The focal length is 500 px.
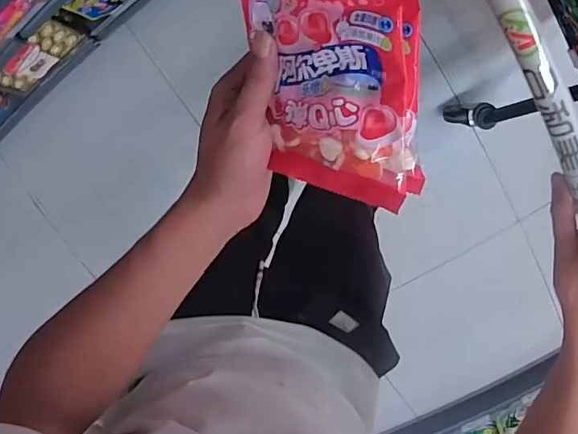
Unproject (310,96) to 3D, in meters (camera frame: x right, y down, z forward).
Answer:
(0.013, -0.071, 0.289)

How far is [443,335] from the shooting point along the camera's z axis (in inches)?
55.84

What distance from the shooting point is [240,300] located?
56.5 cm

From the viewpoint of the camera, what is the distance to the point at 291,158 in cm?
32.3

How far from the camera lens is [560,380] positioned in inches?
13.63

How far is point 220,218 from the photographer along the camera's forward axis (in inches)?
12.91

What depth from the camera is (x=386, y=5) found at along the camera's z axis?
0.730 feet

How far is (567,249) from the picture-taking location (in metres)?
0.33

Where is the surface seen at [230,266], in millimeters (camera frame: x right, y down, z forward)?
(-69, 59, 588)

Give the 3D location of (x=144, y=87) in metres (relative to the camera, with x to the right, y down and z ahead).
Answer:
(-0.372, -0.335, 1.212)

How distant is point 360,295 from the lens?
0.58 metres

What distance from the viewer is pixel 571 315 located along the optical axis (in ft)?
1.09
